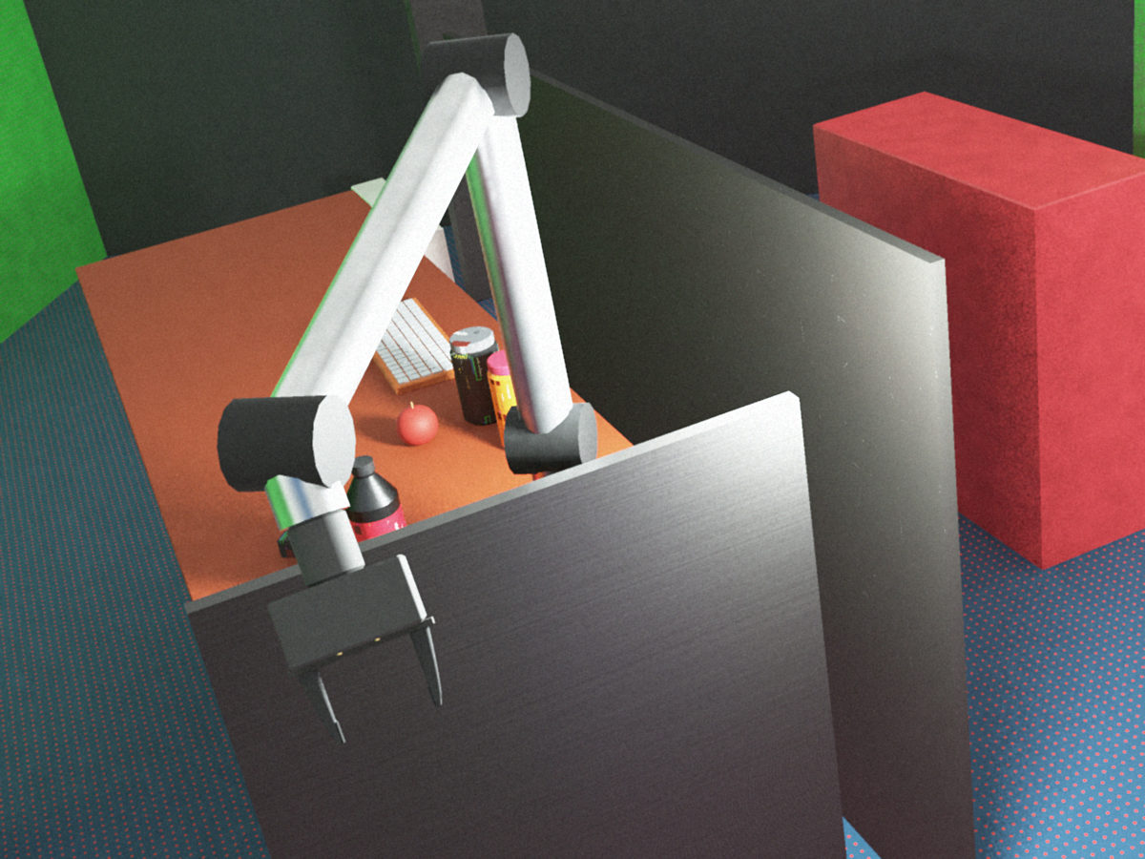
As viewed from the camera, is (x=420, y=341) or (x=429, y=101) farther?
(x=420, y=341)

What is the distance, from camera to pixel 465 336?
2196 mm

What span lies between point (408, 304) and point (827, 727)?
1.226m

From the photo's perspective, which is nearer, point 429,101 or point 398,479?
point 429,101

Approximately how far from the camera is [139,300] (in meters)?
2.977

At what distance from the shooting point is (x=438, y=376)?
2385 millimetres

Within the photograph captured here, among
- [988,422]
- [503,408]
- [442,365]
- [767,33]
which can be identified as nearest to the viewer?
[503,408]

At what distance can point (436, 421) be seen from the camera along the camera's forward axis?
2197 mm

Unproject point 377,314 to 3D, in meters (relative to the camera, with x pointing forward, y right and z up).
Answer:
(1.353, -0.178, 0.105)

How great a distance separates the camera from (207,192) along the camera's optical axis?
588.6 centimetres

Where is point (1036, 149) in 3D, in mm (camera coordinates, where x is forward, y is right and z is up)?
(3048, 953, 575)

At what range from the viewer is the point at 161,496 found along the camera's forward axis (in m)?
2.198

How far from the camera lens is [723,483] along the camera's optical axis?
1572mm

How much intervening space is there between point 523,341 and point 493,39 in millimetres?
334

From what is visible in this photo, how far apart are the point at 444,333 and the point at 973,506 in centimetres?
140.5

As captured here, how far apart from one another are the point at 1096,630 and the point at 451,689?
71.95 inches

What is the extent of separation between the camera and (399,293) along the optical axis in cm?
138.3
